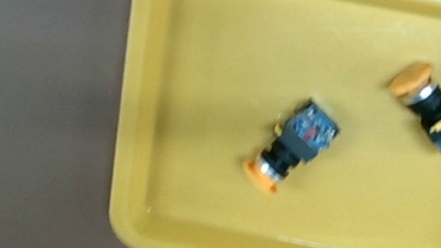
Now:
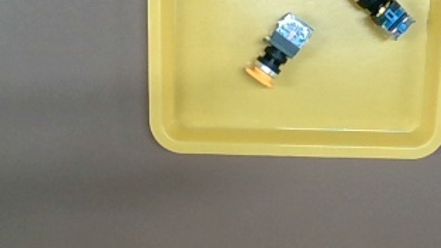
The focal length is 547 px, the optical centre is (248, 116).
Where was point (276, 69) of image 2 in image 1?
[283, 172]
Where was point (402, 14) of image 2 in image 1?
out of view
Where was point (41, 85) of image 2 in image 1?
out of view
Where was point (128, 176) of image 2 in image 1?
out of view
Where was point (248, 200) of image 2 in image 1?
out of view
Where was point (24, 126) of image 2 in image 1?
out of view
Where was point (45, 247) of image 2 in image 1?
out of view
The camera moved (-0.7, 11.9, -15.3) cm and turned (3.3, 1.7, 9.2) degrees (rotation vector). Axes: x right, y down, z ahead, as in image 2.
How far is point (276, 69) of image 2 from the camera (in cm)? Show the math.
Same point in image 1: (283, 172)
Lens distortion: small
Corrected for the turn = (283, 172) rotated by (-3.3, -1.7, -9.2) degrees = (278, 199)
Parallax in y = 199 - 69 = 130 px
Pixels from centre = 199 - 116 = 83 px
Depth = (focal length * move down - pixels from centre * move ahead) / parallax = (547 * 11.9 - 83 * (-15.3)) / 130 = (6509.3 - (-1269.9)) / 130 = 7779.2 / 130 = 59.8 cm
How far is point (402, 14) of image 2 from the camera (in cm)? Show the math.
Same point in image 1: out of view, so can't triangulate
Estimated depth: about 56.8 cm
